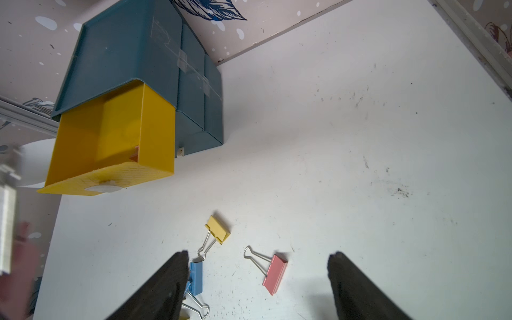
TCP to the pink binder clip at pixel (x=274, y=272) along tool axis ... 12.9 cm
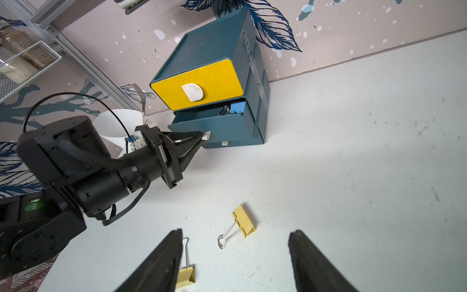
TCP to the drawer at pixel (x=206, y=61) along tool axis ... 25.1 cm
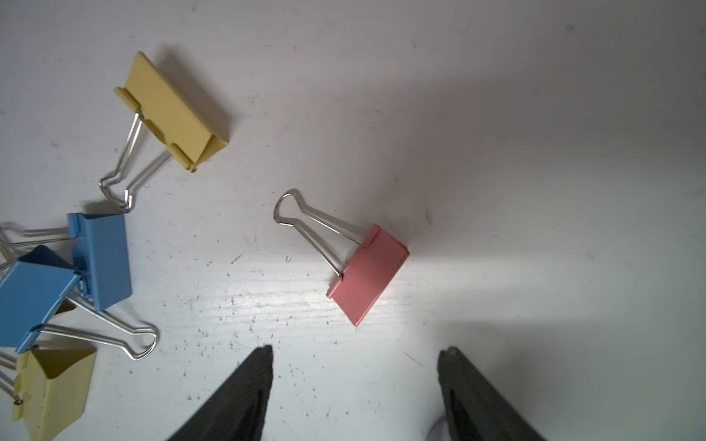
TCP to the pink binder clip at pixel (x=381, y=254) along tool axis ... 5.7 cm
